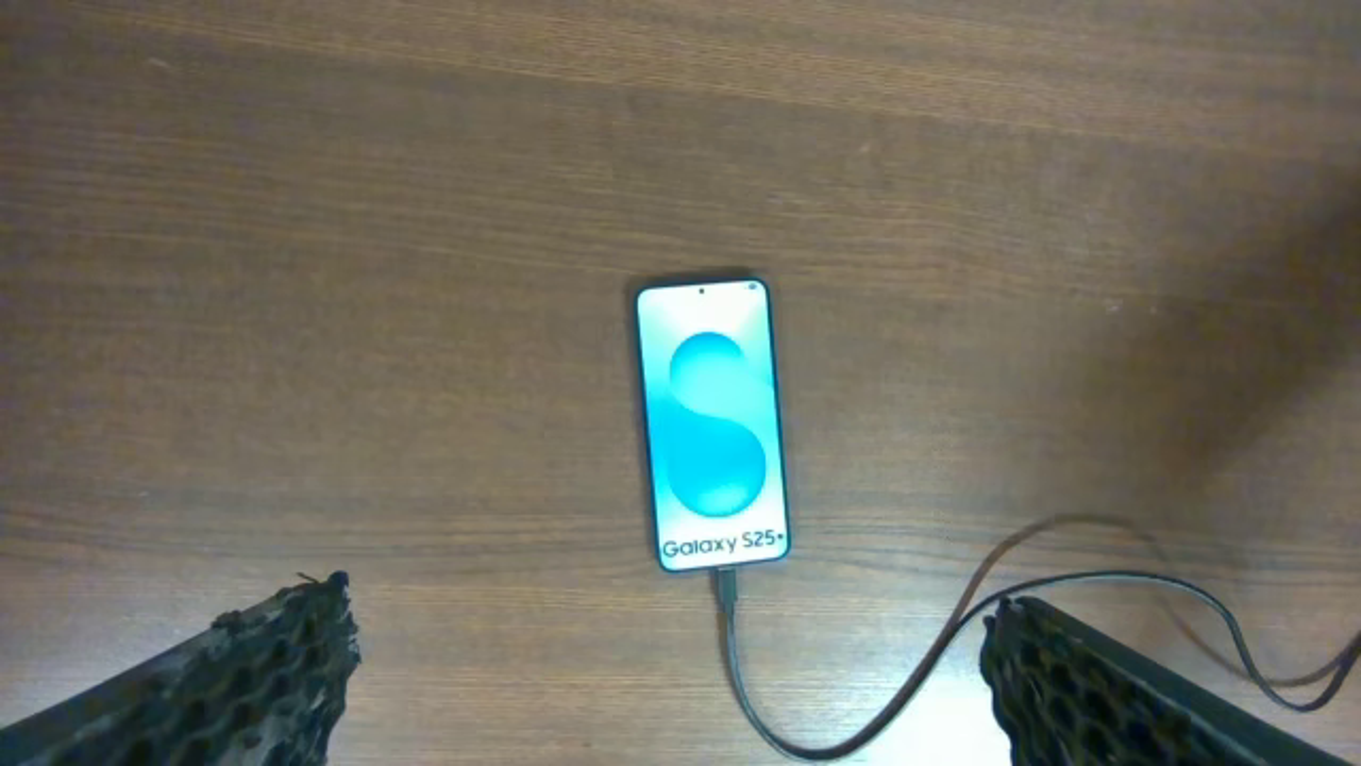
### Hey, how wide's the phone, in cm?
It measures about 7.4 cm.

### How long is the phone, measured along its longest visible side, in cm?
It's about 15.8 cm long.

